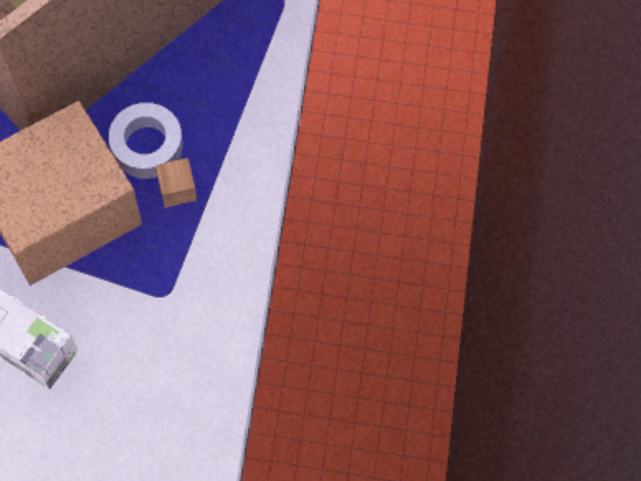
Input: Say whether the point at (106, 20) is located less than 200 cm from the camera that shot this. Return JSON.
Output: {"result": true}
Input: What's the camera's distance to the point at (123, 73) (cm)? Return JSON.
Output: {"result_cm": 106.5}
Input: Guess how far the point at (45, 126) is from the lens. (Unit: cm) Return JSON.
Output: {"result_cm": 98.2}
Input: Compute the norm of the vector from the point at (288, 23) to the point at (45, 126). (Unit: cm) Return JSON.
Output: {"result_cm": 22.7}
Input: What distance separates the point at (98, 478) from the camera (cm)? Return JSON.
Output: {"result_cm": 96.5}
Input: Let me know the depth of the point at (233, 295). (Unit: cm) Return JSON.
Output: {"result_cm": 101.6}
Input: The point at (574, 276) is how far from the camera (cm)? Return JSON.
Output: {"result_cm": 105.5}
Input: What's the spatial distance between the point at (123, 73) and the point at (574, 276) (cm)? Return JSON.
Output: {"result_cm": 38.0}
